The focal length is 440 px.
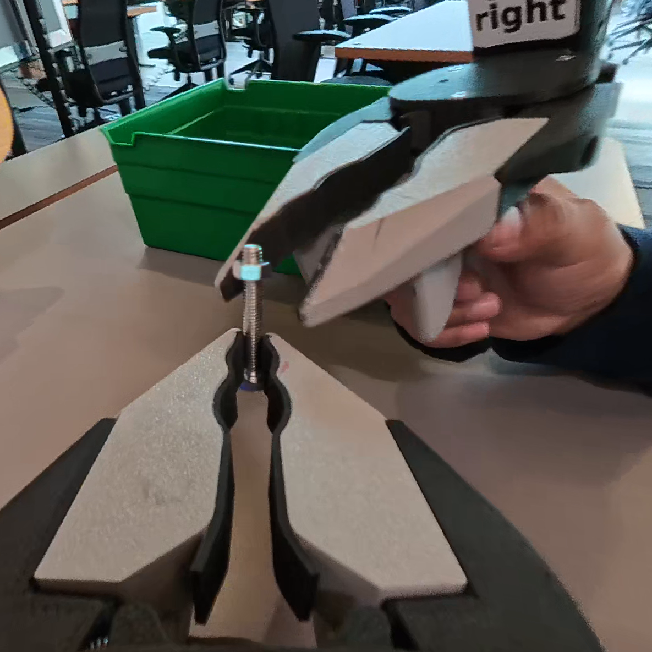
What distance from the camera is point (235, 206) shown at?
35.1 cm

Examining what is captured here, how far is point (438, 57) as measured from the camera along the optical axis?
5.390 ft

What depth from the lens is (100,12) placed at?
2.530m

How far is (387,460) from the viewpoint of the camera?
0.086 metres

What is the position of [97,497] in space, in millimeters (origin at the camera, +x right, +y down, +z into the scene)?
(-40, 30, 68)

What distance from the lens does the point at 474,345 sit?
27.5 centimetres

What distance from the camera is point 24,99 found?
4.244 meters

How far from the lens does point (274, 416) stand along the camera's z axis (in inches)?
4.16

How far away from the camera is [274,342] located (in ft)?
0.406

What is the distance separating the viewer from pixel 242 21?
5335 mm

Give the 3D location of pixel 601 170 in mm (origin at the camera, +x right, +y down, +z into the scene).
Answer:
(310, -173, 615)

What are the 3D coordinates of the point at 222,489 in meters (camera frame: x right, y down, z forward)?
(-0.019, 0.030, 0.073)
